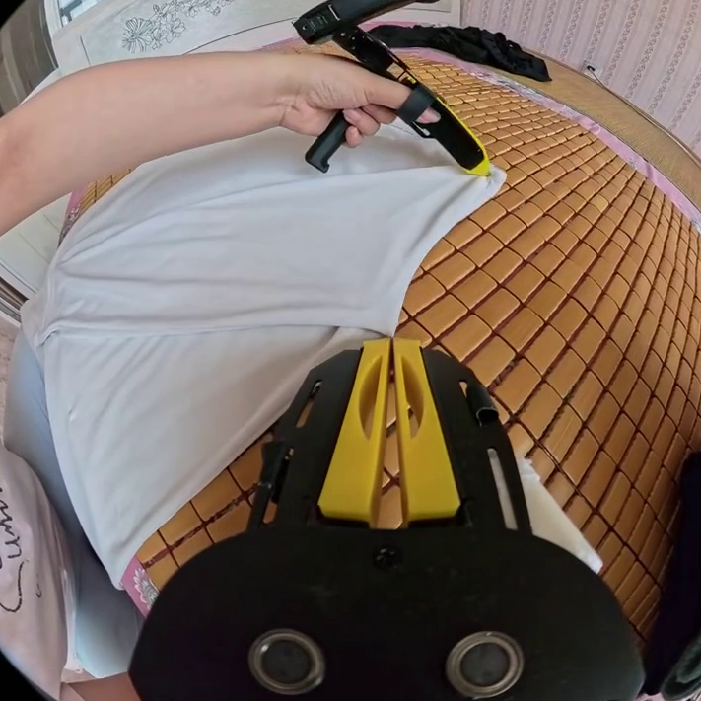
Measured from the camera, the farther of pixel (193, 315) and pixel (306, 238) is pixel (306, 238).
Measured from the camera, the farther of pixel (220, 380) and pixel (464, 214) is pixel (464, 214).
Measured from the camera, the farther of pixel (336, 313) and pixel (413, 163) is pixel (413, 163).
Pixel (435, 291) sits 7.8 in from the camera.
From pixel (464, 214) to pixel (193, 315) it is 9.8 in.
